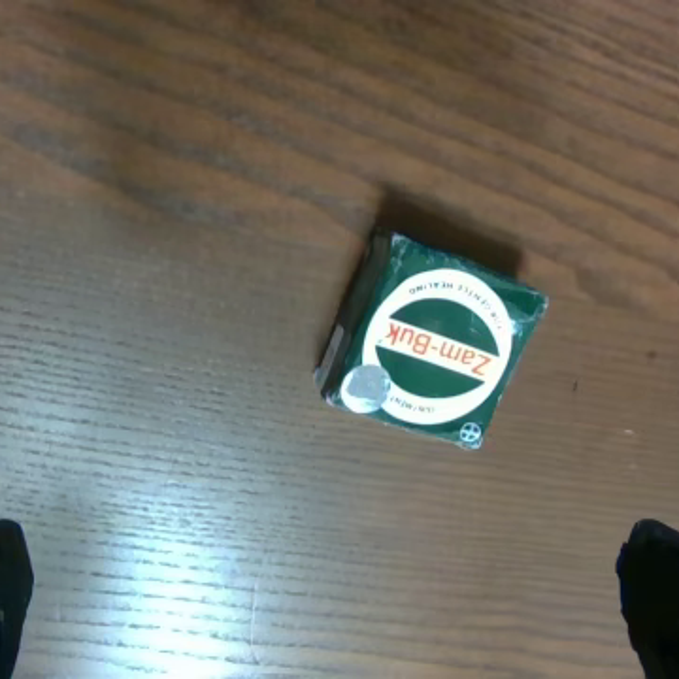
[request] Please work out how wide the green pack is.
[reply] 0.065 metres
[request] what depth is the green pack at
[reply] 0.209 metres
